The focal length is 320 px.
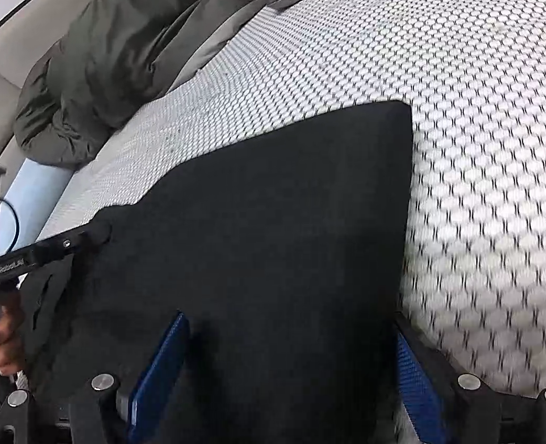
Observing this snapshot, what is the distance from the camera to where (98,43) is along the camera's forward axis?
52.2 cm

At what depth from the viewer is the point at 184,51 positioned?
53.2 centimetres

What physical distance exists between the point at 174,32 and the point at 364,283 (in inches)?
24.06

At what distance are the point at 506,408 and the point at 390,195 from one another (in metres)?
0.105

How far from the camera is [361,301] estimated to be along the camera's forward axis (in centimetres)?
11.8

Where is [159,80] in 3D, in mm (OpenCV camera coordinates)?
(-225, -281, 569)

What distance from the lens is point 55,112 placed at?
72.5 centimetres

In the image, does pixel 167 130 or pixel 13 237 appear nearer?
pixel 167 130

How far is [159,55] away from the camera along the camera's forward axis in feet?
1.778

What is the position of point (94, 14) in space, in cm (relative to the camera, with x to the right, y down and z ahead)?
(-38.6, -45.1, 51.0)

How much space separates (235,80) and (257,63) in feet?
0.121

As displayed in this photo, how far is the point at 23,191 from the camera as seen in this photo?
0.712 metres

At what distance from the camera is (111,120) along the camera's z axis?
646 millimetres

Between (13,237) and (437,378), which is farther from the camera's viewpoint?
(13,237)

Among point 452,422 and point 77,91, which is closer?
point 452,422

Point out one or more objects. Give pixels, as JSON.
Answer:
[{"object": "black pants", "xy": [269, 242]}]

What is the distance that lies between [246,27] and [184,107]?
7.36 inches

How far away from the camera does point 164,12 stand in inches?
20.04
